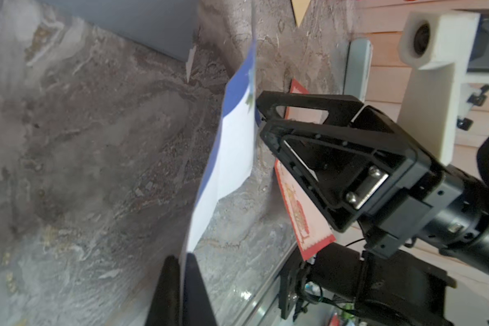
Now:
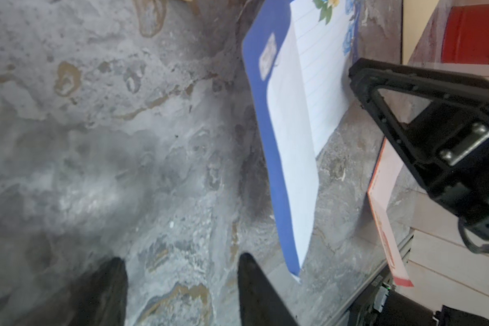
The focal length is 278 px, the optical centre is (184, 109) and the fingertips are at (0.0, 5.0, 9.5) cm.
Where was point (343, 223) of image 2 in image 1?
[245, 213]
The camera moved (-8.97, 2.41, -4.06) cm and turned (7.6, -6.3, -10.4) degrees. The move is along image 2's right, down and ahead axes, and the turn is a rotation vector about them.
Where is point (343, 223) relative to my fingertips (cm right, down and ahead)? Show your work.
In image 1: (245, 213)
Lens distortion: small
Corrected for the turn = (245, 213) rotated by (-7.6, 6.3, 10.4) degrees = (257, 274)
Shift in x = 257 - 343 = -86 px
Pixels from centre = 257 - 184 = 73 px
Depth = (focal length * move right - pixels from centre * move ahead) / shift = (278 * (-8.97) - 73 * (-4.06)) / (-86) = (-2493.66 - (-296.38)) / (-86) = -2197.28 / (-86) = 25.5 cm
Right of the camera ≈ 14.7 cm
Down from the camera ≈ 9.8 cm
From the fingertips = (right, down, depth) - fingertips = (14.7, 9.8, 25.5) - (0.0, 5.0, 9.5) = (14.7, 4.8, 16.0) cm
Between the fingers? no
